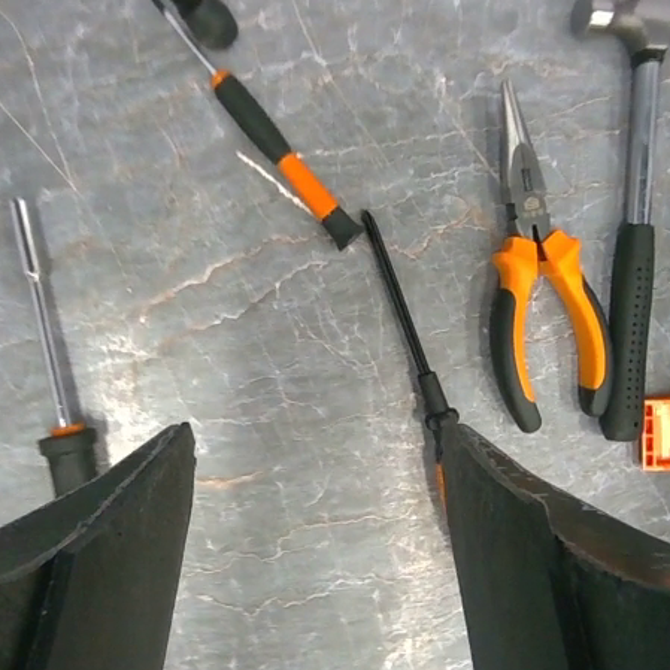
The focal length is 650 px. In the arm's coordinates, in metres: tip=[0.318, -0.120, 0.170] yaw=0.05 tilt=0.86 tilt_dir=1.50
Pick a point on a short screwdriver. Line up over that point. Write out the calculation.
Short screwdriver: at (67, 448)
Spot straight below the gripper: (275, 389)
Offset right in the picture ~ -0.089 m
Offset up in the picture ~ -0.023 m
Picture right, in the arm's axes = (cos(yaw), sin(yaw)) = (cos(0.05), sin(0.05)) = (0.999, 0.050)
Picture up, in the arm's axes = (-sin(yaw), cos(yaw)) = (-0.050, 0.999)
Move = offset right * picture right + offset up * picture up = -0.089 * (0.999, 0.050) + (-0.023) * (-0.050, 0.999) = (-0.088, -0.027) m
Target = tip + move = (0.318, -0.120) + (-0.088, -0.027) = (0.230, -0.147) m
Distance to move = sqrt((-0.088)**2 + (-0.027)**2) = 0.092 m
Already lined up (within 0.02 m)? 0.092 >= 0.02, so no
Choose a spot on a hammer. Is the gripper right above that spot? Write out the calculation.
Hammer: at (666, 29)
Spot straight below the gripper: (275, 389)
Offset right in the picture ~ 0.181 m
Offset up in the picture ~ 0.168 m
Picture right, in the arm's axes = (cos(yaw), sin(yaw)) = (cos(0.05), sin(0.05)) = (0.999, 0.050)
Picture up, in the arm's axes = (-sin(yaw), cos(yaw)) = (-0.050, 0.999)
Move = offset right * picture right + offset up * picture up = 0.181 * (0.999, 0.050) + 0.168 * (-0.050, 0.999) = (0.172, 0.177) m
Target = tip + move = (0.318, -0.120) + (0.172, 0.177) = (0.490, 0.057) m
Distance to move = sqrt(0.172**2 + 0.177**2) = 0.247 m
Lined up (within 0.02 m)? 0.247 >= 0.02, so no
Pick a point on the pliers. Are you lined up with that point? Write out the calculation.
Pliers: at (537, 252)
Spot straight below the gripper: (275, 389)
Offset right in the picture ~ 0.122 m
Offset up in the picture ~ 0.064 m
Picture right, in the arm's axes = (cos(yaw), sin(yaw)) = (cos(0.05), sin(0.05)) = (0.999, 0.050)
Picture up, in the arm's axes = (-sin(yaw), cos(yaw)) = (-0.050, 0.999)
Move = offset right * picture right + offset up * picture up = 0.122 * (0.999, 0.050) + 0.064 * (-0.050, 0.999) = (0.119, 0.070) m
Target = tip + move = (0.318, -0.120) + (0.119, 0.070) = (0.437, -0.050) m
Distance to move = sqrt(0.119**2 + 0.070**2) = 0.138 m
Lined up (within 0.02 m)? 0.138 >= 0.02, so no
